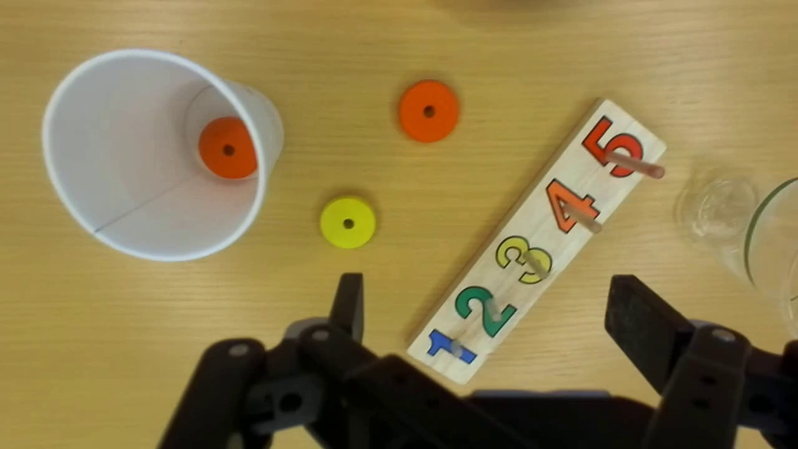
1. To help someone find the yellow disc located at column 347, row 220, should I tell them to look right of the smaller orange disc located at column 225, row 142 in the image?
Yes.
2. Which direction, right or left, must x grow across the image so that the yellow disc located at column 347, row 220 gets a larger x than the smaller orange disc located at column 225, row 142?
Right.
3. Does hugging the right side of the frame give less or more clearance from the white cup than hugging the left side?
More.
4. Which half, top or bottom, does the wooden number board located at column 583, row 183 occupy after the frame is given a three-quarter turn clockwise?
Top.
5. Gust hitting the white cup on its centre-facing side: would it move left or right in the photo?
Left.
